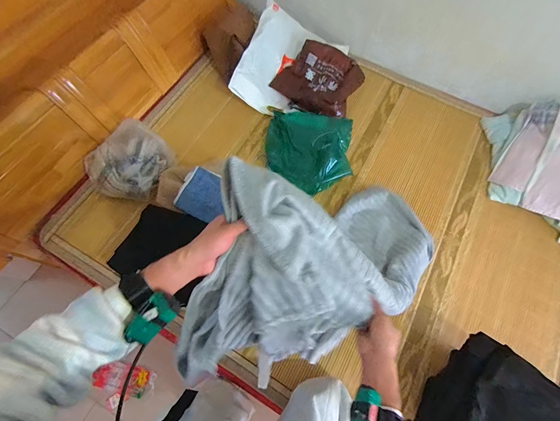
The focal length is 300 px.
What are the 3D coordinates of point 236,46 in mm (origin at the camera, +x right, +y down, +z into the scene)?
(-183, -693, 1255)

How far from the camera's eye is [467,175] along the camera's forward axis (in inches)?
47.18

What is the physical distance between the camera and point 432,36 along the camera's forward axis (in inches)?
49.72

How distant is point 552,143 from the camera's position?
1085 mm

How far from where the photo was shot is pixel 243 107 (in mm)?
1317

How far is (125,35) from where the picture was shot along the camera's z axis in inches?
43.06

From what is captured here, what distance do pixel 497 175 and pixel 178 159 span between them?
131.2cm

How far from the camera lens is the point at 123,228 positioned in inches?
42.85

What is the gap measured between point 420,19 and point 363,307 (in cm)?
128.8

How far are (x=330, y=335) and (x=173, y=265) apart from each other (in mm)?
359

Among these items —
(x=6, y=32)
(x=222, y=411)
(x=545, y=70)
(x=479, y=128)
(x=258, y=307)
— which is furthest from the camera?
(x=479, y=128)

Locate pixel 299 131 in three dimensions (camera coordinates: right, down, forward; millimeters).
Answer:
(79, -321, 1212)

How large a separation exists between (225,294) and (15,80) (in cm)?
110.5

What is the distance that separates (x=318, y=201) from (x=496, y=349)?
692 mm

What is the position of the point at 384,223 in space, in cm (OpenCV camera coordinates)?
(38.0, 4.9, 107.3)

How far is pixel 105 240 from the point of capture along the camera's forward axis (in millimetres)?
1078

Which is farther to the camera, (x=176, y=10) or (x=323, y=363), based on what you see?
(x=176, y=10)

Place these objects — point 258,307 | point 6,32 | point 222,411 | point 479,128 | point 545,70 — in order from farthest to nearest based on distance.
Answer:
point 479,128
point 545,70
point 6,32
point 222,411
point 258,307

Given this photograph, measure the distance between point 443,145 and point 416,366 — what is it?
0.880m

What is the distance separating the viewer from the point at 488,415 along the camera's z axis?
0.684m

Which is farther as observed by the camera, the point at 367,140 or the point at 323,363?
the point at 367,140

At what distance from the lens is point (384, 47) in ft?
4.439

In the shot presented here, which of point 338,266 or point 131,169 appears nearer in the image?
point 338,266
